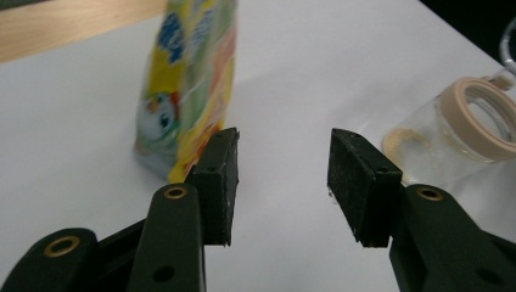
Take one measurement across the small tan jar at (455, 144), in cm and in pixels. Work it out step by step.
Real size ≈ 7.6 cm
Edge pixels: (437, 96), (467, 175)
Apparent size = √((467 − 437)² + (175 − 96)²) = 85 px
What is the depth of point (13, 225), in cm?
18.1
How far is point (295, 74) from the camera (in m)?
0.32
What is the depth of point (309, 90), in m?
0.32
